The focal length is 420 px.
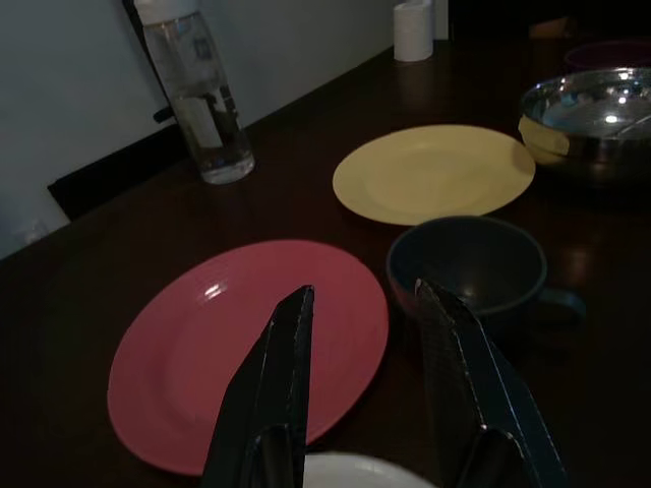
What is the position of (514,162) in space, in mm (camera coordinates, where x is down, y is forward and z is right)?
(-79, 418, 183)

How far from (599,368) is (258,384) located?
24.1 cm

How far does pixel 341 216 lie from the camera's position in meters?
0.415

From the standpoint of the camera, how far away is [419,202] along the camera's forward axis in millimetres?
408

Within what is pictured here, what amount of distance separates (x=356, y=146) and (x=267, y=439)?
501 millimetres

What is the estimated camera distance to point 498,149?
44.2 centimetres

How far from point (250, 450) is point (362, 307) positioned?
235mm

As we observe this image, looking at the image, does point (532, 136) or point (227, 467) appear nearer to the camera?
point (227, 467)

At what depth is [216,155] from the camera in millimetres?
507

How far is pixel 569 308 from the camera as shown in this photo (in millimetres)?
223

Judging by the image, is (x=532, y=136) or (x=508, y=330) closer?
(x=508, y=330)

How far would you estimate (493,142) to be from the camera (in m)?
0.454

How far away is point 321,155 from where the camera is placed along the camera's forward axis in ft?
1.770

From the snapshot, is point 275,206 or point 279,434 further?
point 275,206

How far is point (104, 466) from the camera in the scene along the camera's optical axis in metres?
0.242

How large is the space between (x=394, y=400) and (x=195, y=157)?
0.397 m

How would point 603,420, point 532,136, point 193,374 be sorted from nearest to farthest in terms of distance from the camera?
point 603,420 < point 193,374 < point 532,136

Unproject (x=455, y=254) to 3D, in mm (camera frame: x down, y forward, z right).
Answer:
(11, 287, 85)

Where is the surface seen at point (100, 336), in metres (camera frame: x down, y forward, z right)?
(0.081, 0.337, -0.195)

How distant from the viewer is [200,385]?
27.8 centimetres

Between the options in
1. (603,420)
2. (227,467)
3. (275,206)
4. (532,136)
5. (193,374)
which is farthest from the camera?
(275,206)

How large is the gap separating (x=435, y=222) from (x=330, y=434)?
152 millimetres

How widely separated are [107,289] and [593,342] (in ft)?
1.316
